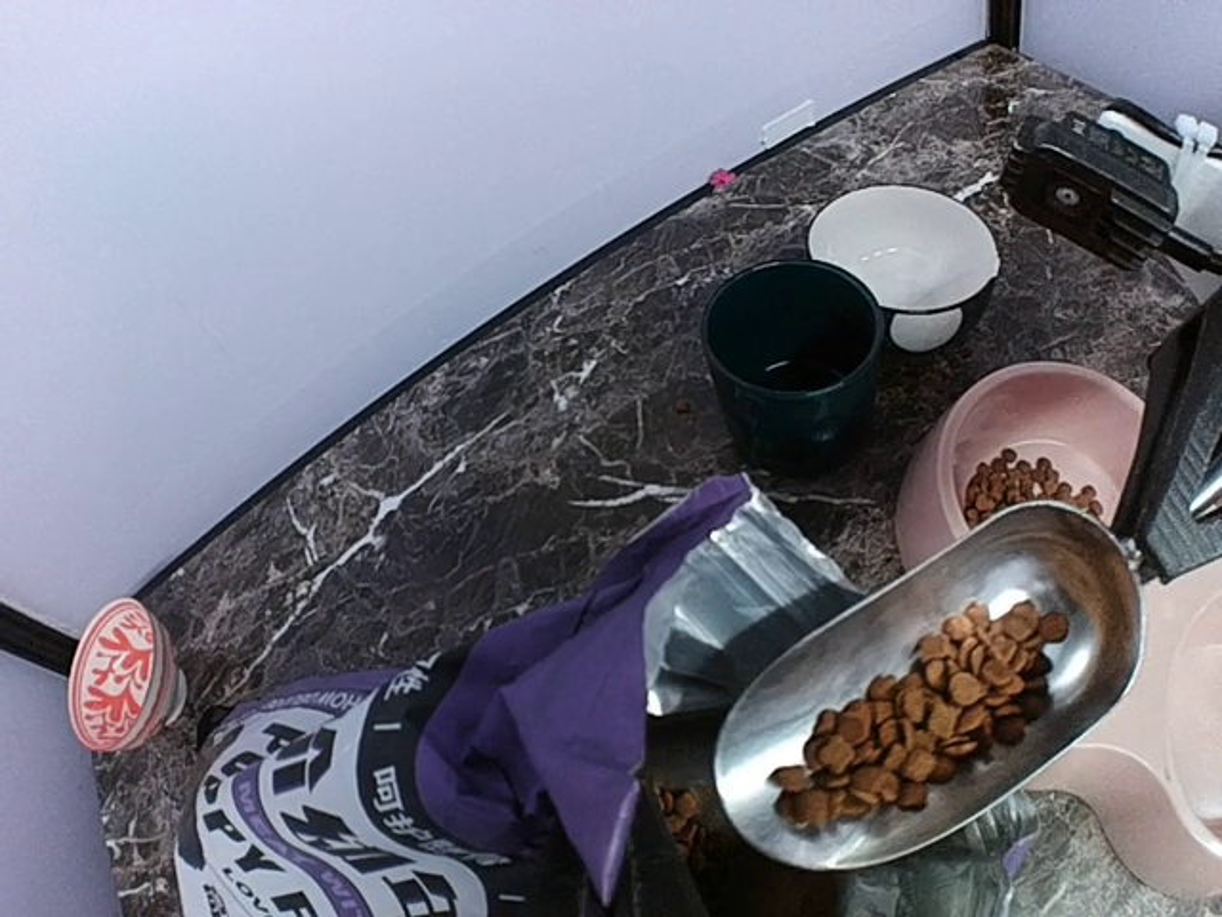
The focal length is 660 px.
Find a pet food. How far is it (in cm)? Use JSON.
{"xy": [940, 705], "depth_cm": 13.2}
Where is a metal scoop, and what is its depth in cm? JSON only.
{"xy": [955, 661], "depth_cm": 13.7}
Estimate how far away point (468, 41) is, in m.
0.35
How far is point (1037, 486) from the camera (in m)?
0.29
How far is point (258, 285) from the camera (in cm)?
39.1
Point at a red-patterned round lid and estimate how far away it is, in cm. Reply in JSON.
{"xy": [119, 673], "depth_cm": 39.2}
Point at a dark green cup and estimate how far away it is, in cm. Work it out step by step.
Pixel: (793, 356)
Opposite edges: (778, 262), (824, 467)
Apparent size = √((824 - 778)² + (467 - 262)²) = 210 px
Real size ≈ 10.9 cm
Distance from the camera = focal length × real size / apparent size = 660 × 10.9 / 210 = 34.3 cm
